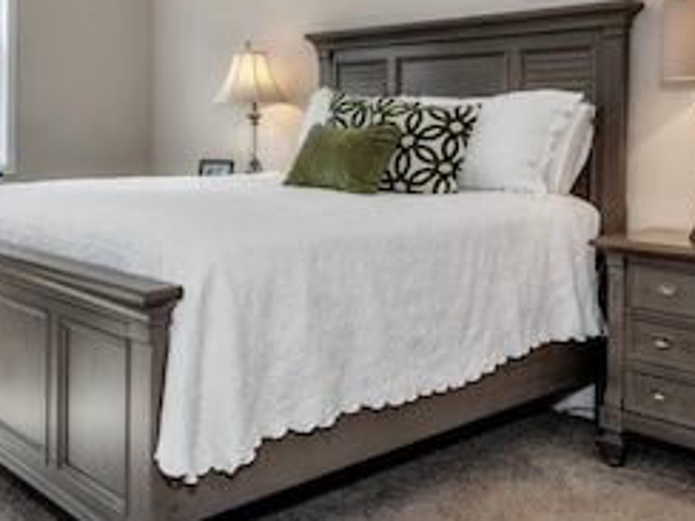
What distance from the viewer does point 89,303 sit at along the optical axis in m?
2.01

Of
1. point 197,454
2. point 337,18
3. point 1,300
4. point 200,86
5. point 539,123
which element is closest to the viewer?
point 197,454

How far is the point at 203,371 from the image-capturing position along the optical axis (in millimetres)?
1946

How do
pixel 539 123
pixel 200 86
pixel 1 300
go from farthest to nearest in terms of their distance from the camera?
pixel 200 86 → pixel 539 123 → pixel 1 300

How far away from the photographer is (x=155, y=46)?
535 centimetres

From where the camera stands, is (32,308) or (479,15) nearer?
(32,308)

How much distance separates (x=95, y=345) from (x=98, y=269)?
19 centimetres

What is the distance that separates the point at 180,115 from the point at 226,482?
3.51 meters

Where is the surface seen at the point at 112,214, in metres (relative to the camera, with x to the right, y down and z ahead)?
(-0.64, -0.12, 2.22)

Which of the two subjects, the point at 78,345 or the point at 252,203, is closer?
the point at 78,345

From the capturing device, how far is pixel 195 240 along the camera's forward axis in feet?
6.53

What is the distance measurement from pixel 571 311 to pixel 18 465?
6.19 ft

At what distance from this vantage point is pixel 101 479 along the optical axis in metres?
2.07

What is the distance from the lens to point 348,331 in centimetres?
231

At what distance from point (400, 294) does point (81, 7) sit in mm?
3489

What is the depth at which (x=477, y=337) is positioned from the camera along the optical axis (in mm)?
2758

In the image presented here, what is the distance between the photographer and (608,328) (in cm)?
314

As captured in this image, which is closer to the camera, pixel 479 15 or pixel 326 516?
pixel 326 516

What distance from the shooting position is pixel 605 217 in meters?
3.45

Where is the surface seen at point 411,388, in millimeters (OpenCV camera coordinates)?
(165, 353, 2529)

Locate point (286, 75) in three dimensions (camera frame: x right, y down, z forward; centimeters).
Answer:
(-35, -102, 459)

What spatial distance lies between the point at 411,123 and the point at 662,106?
933 mm

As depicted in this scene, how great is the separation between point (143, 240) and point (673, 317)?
178cm
